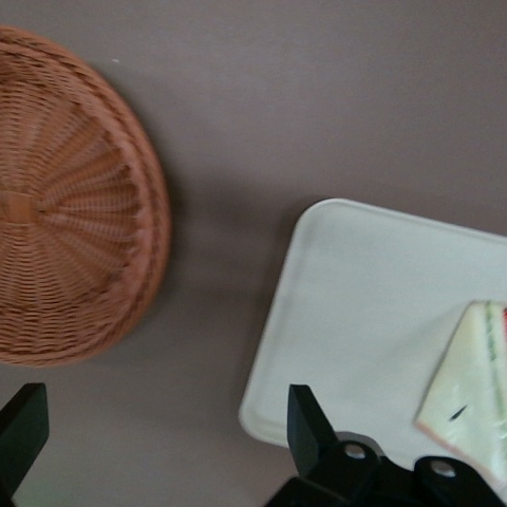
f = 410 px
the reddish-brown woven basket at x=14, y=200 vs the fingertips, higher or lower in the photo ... Higher.
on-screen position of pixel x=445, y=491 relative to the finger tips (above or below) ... Below.
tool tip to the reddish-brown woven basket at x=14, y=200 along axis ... 23.5 cm.
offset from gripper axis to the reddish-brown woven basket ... Left by 16.2 cm; up by 7.0 cm.
